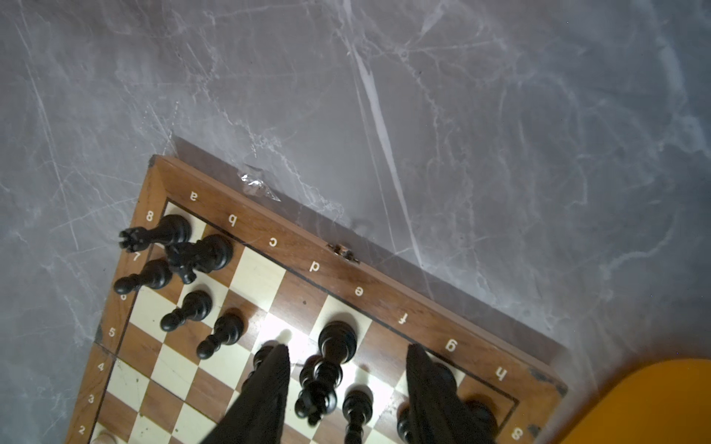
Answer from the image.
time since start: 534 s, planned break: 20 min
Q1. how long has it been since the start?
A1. 534 s

Q2. What distance separates the knight at pixel x=204, y=252 from the camera? Measure in m. Answer in a sentence.
A2. Seen from the camera, the knight at pixel x=204, y=252 lies at a depth of 0.122 meters.

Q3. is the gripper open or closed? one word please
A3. open

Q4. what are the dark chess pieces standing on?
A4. the wooden chessboard

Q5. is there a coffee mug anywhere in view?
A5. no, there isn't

